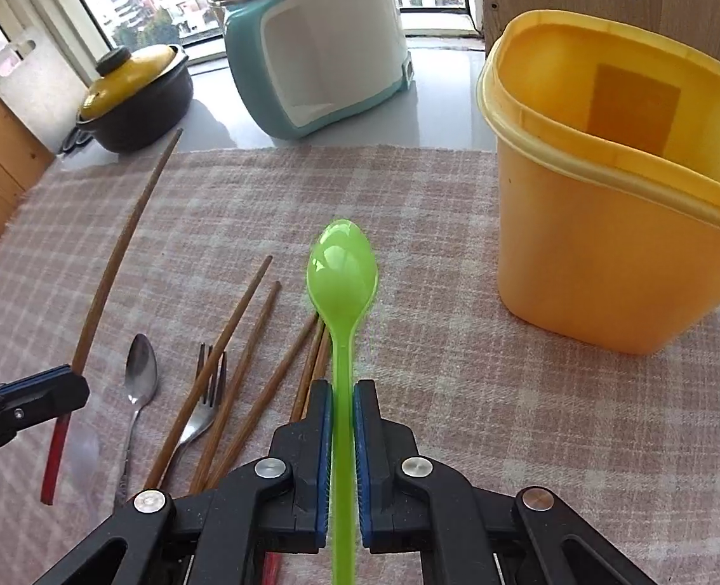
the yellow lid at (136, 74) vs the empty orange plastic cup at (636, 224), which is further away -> the yellow lid
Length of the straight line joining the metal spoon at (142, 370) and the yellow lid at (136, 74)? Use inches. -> 13.6 in
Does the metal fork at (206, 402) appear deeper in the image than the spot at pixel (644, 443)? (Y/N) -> Y
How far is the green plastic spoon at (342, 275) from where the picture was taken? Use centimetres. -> 13.1 cm
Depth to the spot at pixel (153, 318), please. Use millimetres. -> 271 mm
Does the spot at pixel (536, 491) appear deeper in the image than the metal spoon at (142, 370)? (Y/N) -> N
